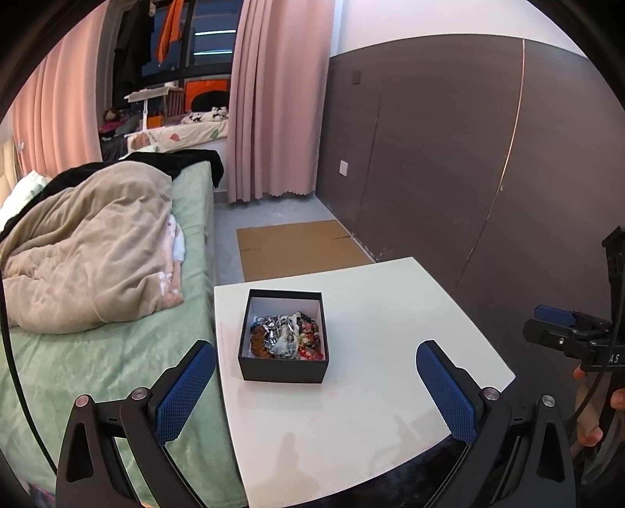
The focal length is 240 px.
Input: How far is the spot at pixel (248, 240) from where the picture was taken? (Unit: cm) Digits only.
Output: 135.3
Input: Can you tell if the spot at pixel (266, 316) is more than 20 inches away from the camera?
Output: no
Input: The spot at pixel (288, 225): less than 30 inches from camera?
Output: no
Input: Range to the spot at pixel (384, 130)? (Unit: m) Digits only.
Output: 1.008
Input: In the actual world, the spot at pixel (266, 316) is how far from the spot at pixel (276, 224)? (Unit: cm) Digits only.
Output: 123.3
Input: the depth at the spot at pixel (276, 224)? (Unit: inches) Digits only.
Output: 60.1
